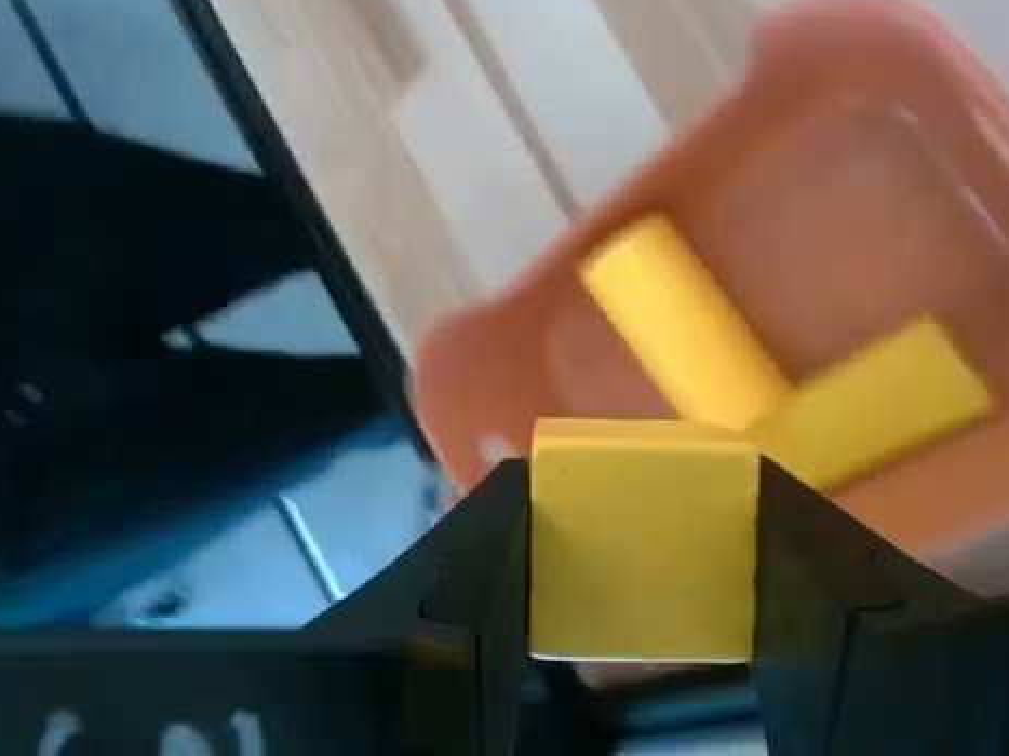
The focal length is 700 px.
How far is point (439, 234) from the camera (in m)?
0.264
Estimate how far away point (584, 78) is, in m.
0.215
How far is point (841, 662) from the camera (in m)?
0.063
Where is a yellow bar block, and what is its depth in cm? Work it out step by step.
Pixel: (895, 398)
Opposite edges: (841, 363), (894, 457)
Size in pixels = sqrt((894 - 841)^2 + (457 - 363)^2) = 108 px
True size: about 2.7 cm
Distance = focal length * true size / size in pixels = 700 * 2.7 / 108 = 17.5 cm
